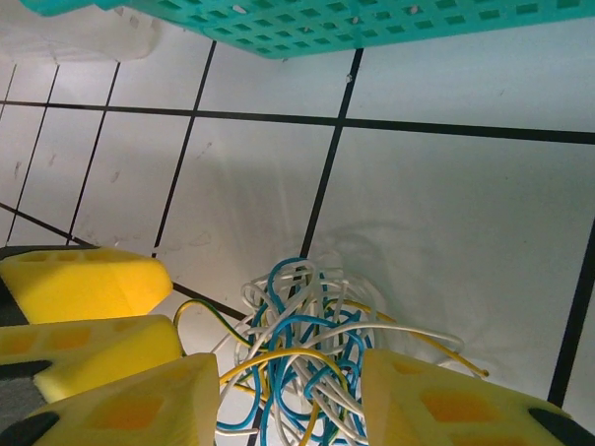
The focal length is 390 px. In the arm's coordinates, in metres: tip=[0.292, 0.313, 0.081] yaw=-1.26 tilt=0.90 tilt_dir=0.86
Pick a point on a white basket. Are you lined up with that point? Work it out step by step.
White basket: pixel (5, 31)
Going straight down, the gripper lands at: (386, 357)
Gap right in the picture ≈ -0.169 m
Gap up in the picture ≈ 0.172 m
Picture right, in the arm's axes = (cos(yaw), sin(yaw)) = (cos(-1.26), sin(-1.26)) = (0.306, -0.952)
Picture up, in the arm's axes = (-sin(yaw), cos(yaw)) = (0.952, 0.306)
Move = gap right × picture right + gap up × picture up = -0.169 × (0.306, -0.952) + 0.172 × (0.952, 0.306) = (0.112, 0.214) m
Target = tip + move = (0.292, 0.313) + (0.112, 0.214) = (0.404, 0.527) m
Length of the move = √(0.112² + 0.214²) = 0.242 m
Lined up (within 0.02 m)? 0.242 ≥ 0.02, so no
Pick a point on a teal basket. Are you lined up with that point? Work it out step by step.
Teal basket: pixel (274, 23)
Going straight down, the gripper lands at: (386, 357)
Gap right in the picture ≈ -0.015 m
Gap up in the picture ≈ 0.123 m
Picture right, in the arm's axes = (cos(yaw), sin(yaw)) = (cos(-1.26), sin(-1.26)) = (0.306, -0.952)
Picture up, in the arm's axes = (-sin(yaw), cos(yaw)) = (0.952, 0.306)
Move = gap right × picture right + gap up × picture up = -0.015 × (0.306, -0.952) + 0.123 × (0.952, 0.306) = (0.113, 0.052) m
Target = tip + move = (0.292, 0.313) + (0.113, 0.052) = (0.405, 0.365) m
Length of the move = √(0.113² + 0.052²) = 0.124 m
Lined up (within 0.02 m)? 0.124 ≥ 0.02, so no
